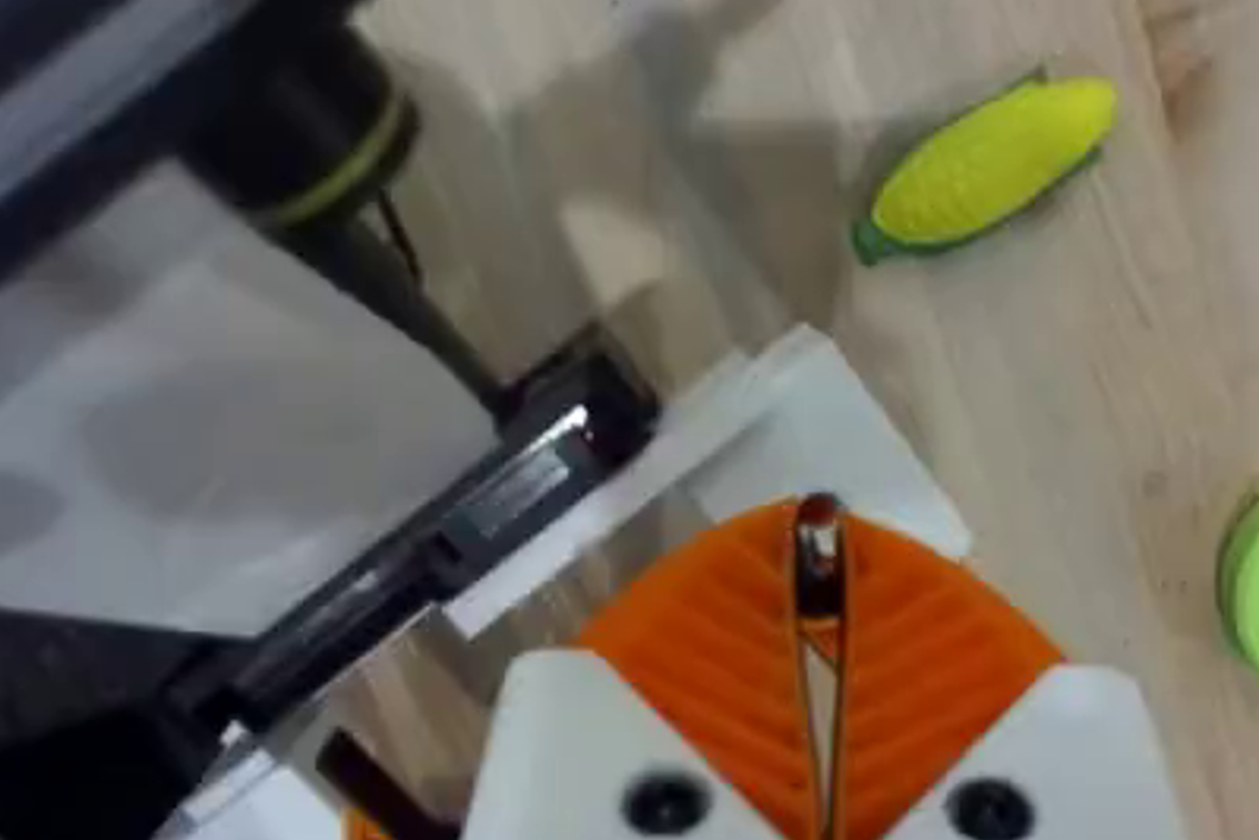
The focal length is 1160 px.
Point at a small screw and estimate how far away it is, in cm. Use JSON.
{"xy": [815, 535], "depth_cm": 18.7}
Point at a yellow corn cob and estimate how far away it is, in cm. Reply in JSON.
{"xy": [989, 165], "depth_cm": 35.2}
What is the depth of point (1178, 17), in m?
0.37
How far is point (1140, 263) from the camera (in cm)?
39.1
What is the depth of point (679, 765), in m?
0.14
